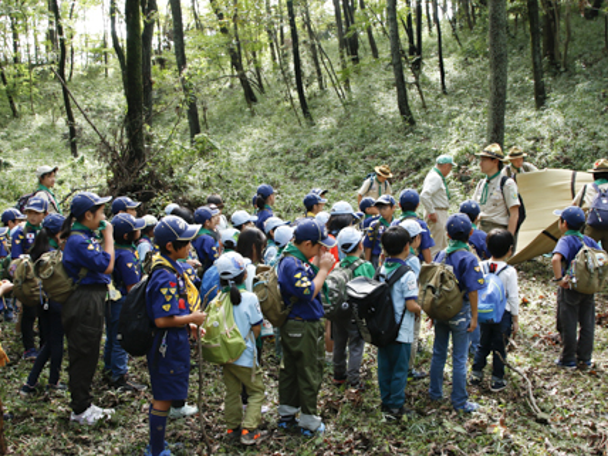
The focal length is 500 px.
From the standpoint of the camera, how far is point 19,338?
7.86 meters

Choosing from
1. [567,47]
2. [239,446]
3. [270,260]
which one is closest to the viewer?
[239,446]

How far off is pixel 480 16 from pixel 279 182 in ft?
63.8

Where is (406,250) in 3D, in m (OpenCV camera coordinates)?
(1.08, 0.24, 5.23)

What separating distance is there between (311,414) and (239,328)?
3.75 ft

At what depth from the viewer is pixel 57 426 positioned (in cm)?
521

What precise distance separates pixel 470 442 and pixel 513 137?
46.2 feet

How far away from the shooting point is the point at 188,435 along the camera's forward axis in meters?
5.10

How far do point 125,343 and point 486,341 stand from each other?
3.98 meters

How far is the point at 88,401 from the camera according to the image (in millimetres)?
5298

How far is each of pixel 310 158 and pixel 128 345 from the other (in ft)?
59.5

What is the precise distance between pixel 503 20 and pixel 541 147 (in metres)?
4.74

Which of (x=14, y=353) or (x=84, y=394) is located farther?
(x=14, y=353)

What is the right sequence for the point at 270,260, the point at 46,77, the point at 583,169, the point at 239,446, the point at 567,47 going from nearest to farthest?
the point at 239,446, the point at 270,260, the point at 583,169, the point at 567,47, the point at 46,77

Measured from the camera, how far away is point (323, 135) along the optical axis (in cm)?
2349

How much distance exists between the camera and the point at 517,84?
21.6 m

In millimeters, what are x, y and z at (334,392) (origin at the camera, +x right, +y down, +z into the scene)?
(366, 1969, 5989)

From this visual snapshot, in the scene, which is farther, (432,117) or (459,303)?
(432,117)

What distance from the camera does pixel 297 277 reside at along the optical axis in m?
4.73

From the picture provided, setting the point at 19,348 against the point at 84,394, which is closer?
the point at 84,394

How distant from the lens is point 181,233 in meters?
4.46

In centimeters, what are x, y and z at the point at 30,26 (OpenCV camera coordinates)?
(-1634, -1206, 3039)

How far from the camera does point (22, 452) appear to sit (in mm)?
4772
